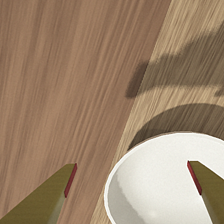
The Euclidean distance from the gripper fingertips to the bowl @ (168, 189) is 0.106 m.
